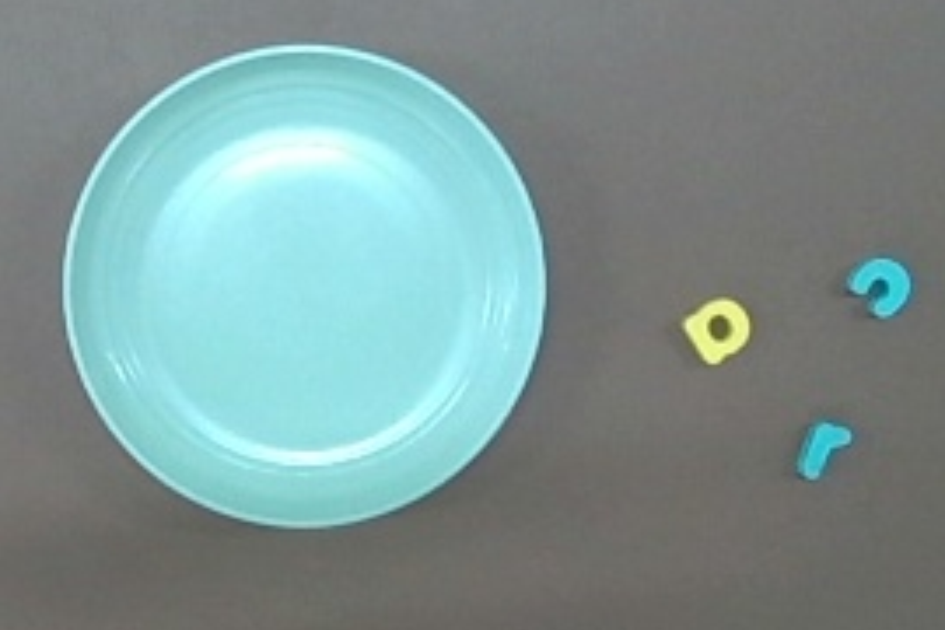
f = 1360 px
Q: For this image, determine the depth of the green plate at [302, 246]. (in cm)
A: The depth is 57.2 centimetres.
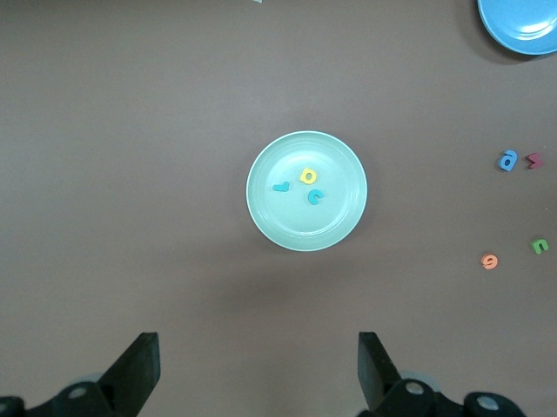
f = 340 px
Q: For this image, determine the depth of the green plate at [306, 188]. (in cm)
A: The depth is 56.8 centimetres.
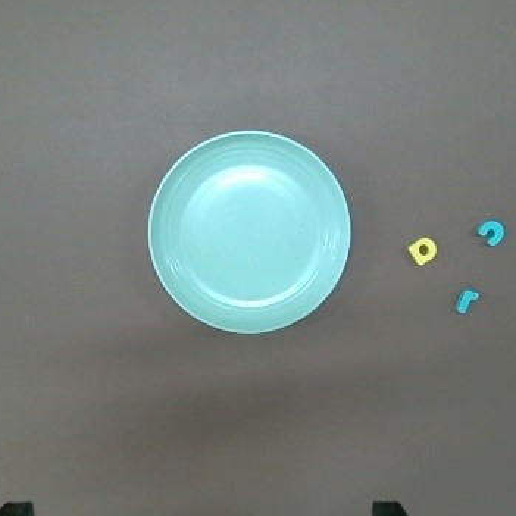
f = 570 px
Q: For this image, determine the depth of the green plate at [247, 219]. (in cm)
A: The depth is 57.2 centimetres.
